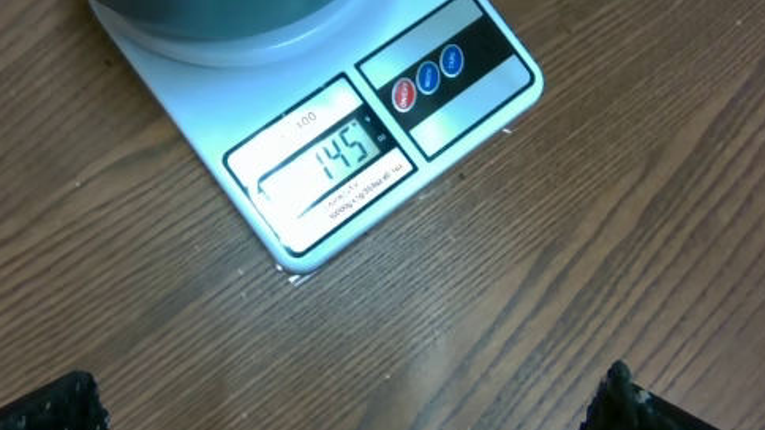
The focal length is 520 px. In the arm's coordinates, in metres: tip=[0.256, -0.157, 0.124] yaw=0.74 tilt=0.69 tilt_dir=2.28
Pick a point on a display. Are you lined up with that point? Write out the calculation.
Display: at (331, 162)
Going straight down, the gripper lands at: (345, 370)
Gap right in the image ~ -0.008 m
Gap up in the image ~ 0.088 m
Image right, in the arm's axes = (cos(yaw), sin(yaw)) = (cos(0.74), sin(0.74)) = (0.738, 0.674)
Image up, in the arm's axes = (-sin(yaw), cos(yaw)) = (-0.674, 0.738)
Move = gap right * image right + gap up * image up = -0.008 * (0.738, 0.674) + 0.088 * (-0.674, 0.738) = (-0.065, 0.060) m
Target = tip + move = (0.256, -0.157) + (-0.065, 0.060) = (0.191, -0.097) m
Length of the move = sqrt((-0.065)**2 + 0.060**2) = 0.088 m
Lined up (within 0.02 m)? 0.088 >= 0.02, so no
